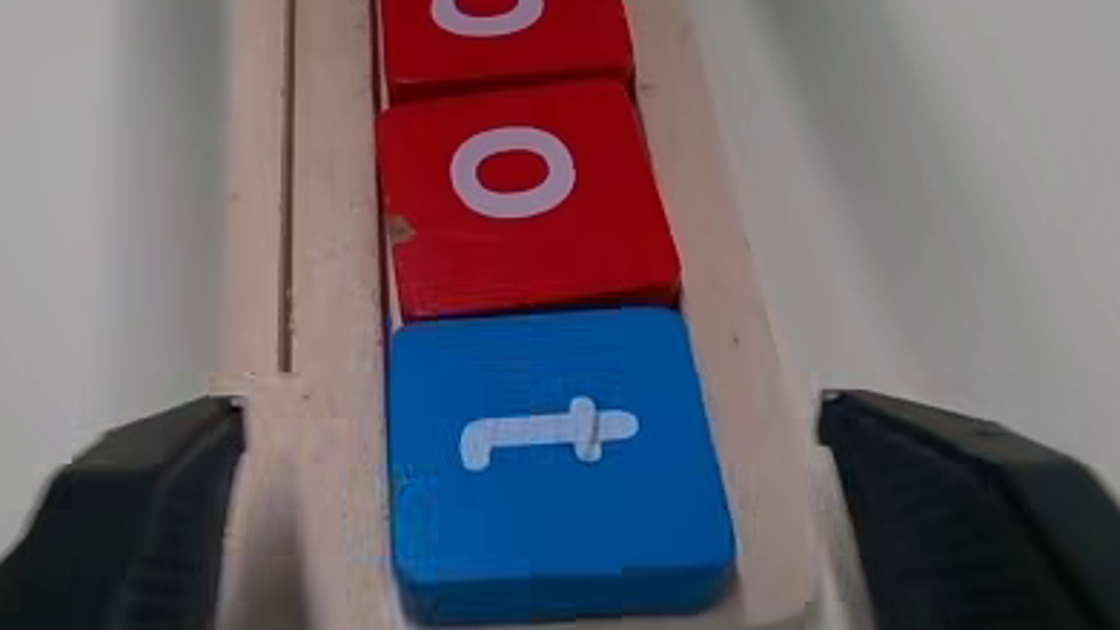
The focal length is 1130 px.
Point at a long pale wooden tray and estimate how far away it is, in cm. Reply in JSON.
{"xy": [307, 582], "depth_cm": 11.4}
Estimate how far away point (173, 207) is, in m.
0.152
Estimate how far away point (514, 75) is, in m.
0.139
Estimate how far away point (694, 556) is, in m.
0.101
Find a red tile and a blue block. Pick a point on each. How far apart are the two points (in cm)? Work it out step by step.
Red tile: pixel (517, 196), depth ≈ 12.9 cm
Blue block: pixel (537, 514), depth ≈ 10.4 cm
Offset across the image ≈ 3.2 cm
Depth offset = 12.9 - 10.4 = 2.5 cm
Straight-line distance = √(offset across the image² + depth offset²) = √(3.2² + 2.5²) = 4.1 cm
